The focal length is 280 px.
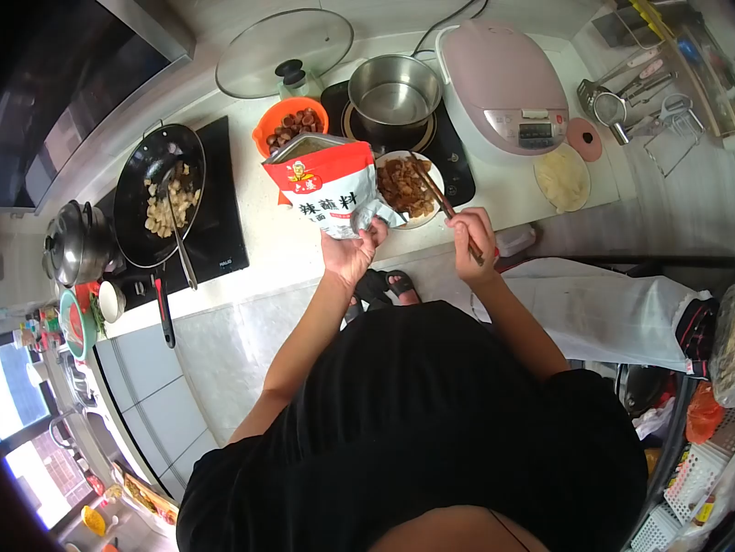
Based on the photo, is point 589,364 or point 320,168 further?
point 589,364

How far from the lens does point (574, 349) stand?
1.502ft

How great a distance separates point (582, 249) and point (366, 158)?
3.348 ft

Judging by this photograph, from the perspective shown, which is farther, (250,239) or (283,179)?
(250,239)

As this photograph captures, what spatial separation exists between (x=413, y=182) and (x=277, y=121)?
14.85 inches

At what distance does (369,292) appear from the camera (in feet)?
4.702

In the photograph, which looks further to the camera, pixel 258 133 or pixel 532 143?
pixel 258 133

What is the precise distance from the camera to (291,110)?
61.1cm

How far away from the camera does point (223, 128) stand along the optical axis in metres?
0.667

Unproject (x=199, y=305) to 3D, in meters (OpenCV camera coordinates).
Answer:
(-0.498, 0.087, 0.724)

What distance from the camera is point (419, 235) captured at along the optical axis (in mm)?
656

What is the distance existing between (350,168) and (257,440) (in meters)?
0.329

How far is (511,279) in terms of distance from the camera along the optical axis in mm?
719

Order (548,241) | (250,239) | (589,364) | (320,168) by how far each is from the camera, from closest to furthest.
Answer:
1. (320,168)
2. (589,364)
3. (250,239)
4. (548,241)

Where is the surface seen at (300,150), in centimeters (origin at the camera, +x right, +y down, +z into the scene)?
(-10.2, -18.2, 37.9)

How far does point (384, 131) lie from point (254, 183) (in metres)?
0.354

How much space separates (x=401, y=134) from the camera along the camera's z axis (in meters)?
0.627

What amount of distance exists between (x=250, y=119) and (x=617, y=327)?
957mm

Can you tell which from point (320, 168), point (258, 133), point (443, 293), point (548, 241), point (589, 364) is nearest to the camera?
point (320, 168)

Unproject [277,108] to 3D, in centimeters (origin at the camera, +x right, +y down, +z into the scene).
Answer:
(-23.4, -41.3, 59.0)

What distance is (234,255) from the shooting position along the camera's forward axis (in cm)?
68.4

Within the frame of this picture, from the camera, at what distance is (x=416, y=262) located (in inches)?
56.03

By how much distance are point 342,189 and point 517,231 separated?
3.545 feet
